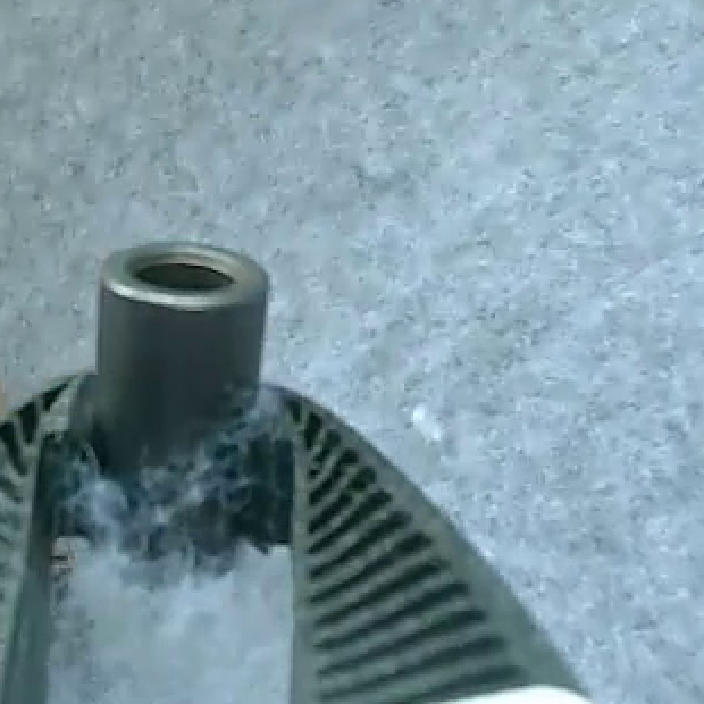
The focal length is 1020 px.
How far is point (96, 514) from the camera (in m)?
0.111
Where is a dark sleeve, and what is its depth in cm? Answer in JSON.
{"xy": [180, 328], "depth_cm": 10.7}
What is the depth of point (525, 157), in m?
0.247
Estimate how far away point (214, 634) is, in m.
0.238
